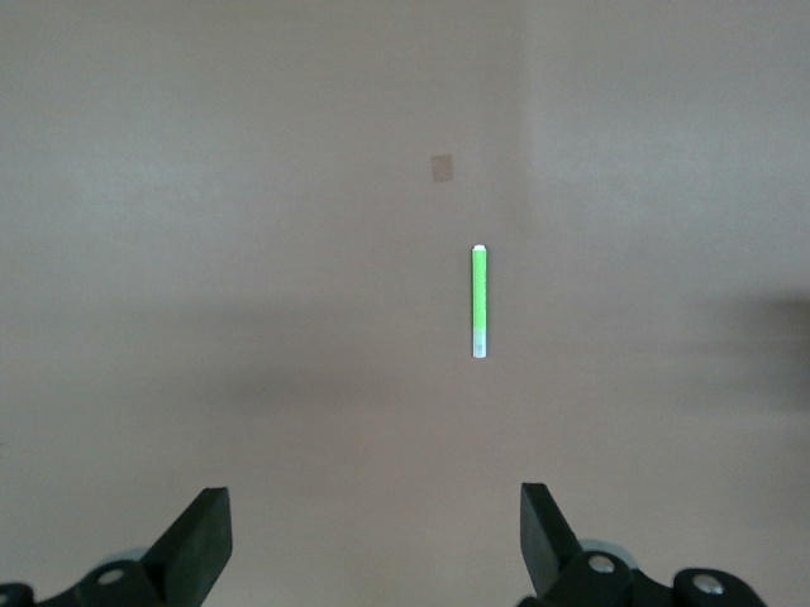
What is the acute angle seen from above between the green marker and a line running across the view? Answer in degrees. 89
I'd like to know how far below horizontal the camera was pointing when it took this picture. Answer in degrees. 81
